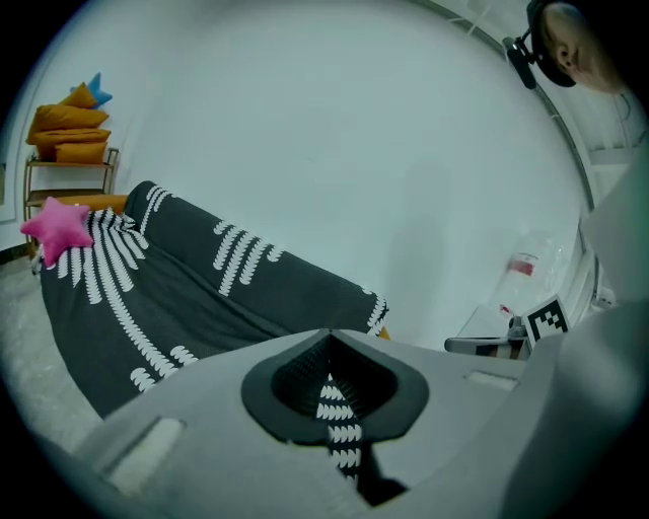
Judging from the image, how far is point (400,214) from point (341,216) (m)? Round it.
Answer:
Roughly 0.24 metres.
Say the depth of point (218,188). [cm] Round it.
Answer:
Roughly 51 centimetres.
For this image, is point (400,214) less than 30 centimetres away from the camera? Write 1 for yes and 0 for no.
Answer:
0
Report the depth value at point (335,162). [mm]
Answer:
Roughly 510 millimetres.
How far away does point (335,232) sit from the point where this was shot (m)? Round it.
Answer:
Roughly 0.59 metres.
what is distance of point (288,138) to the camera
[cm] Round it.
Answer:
Roughly 48 centimetres.
